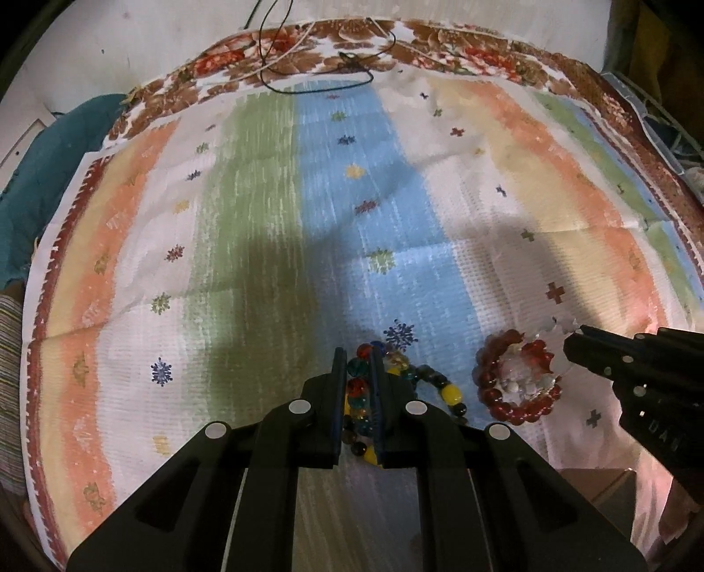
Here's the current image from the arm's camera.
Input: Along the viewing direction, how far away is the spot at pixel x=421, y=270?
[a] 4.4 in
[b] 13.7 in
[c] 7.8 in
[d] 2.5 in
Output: [c] 7.8 in
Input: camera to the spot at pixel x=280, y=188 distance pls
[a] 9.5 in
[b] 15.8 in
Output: [a] 9.5 in
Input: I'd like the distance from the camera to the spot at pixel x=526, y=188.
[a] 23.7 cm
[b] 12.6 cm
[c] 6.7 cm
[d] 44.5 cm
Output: [a] 23.7 cm
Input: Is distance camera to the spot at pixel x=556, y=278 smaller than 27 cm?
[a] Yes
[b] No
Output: [a] Yes
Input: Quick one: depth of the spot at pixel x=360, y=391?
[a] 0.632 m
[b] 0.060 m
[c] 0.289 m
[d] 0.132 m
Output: [d] 0.132 m
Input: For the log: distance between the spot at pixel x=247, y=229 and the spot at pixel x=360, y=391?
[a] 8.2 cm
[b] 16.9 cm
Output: [b] 16.9 cm
